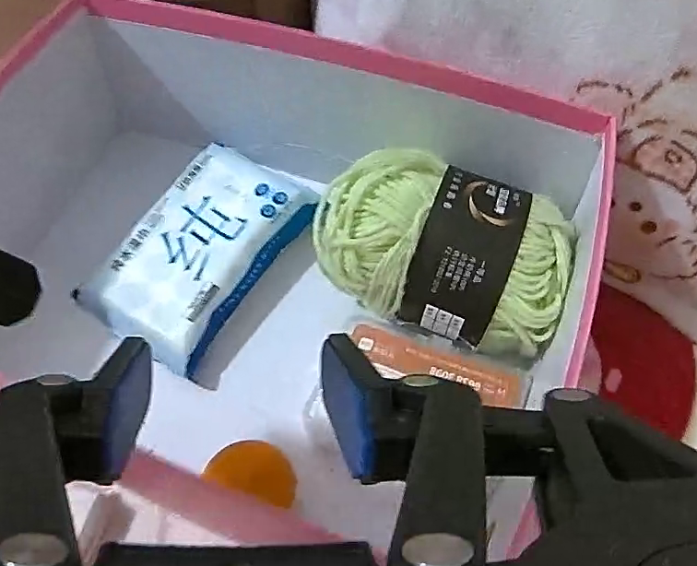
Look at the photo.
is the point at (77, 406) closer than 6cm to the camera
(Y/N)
N.
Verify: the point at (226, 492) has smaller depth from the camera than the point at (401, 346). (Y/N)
Y.
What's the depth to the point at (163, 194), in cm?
Roughly 35.6cm.
